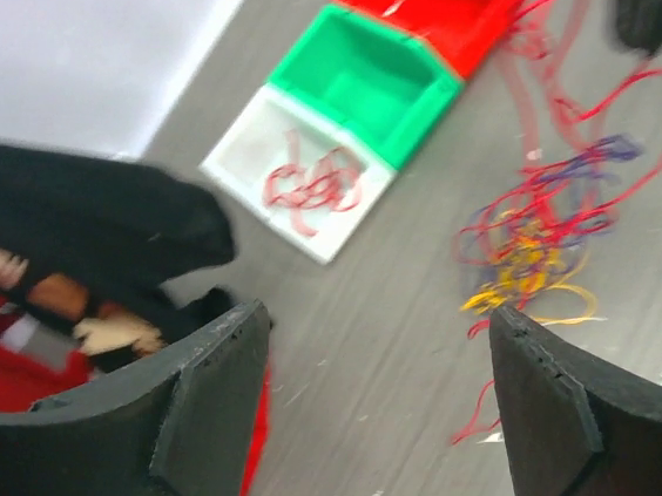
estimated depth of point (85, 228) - 313 millimeters.
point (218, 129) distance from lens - 708 millimeters.
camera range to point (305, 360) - 546 millimeters.
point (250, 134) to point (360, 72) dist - 158 millimeters.
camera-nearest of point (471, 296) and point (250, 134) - Point (471, 296).
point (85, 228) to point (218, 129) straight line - 422 millimeters.
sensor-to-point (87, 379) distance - 624 millimeters.
